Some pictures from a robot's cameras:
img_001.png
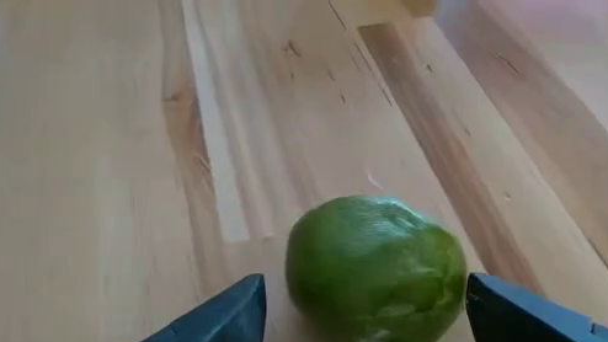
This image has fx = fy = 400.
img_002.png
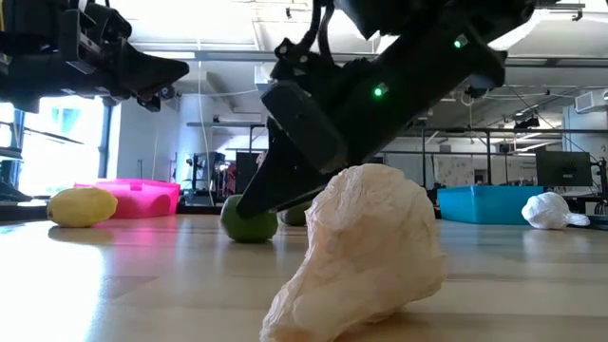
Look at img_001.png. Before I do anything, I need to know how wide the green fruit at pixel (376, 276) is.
My estimate is 50 mm.
